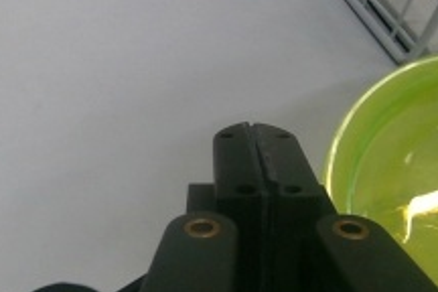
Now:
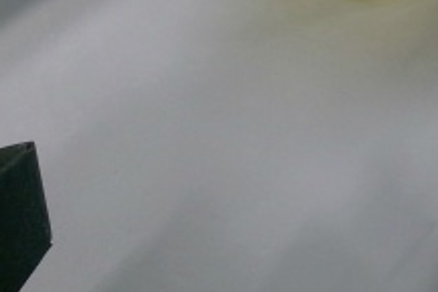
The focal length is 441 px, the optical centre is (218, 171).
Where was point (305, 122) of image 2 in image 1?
out of view
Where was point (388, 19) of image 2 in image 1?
out of view
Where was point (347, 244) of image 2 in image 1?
out of view
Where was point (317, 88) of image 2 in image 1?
out of view
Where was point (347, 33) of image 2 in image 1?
out of view
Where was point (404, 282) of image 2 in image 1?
out of view
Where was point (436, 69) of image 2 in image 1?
out of view
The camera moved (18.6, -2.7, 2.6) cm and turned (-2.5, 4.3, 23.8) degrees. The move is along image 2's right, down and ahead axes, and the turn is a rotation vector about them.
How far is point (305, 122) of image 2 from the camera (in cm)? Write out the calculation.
Match in image 1: out of view, so can't triangulate
Depth ≈ 14.1 cm
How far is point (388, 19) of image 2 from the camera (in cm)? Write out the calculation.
Match in image 1: out of view, so can't triangulate
Depth ≈ 15.7 cm
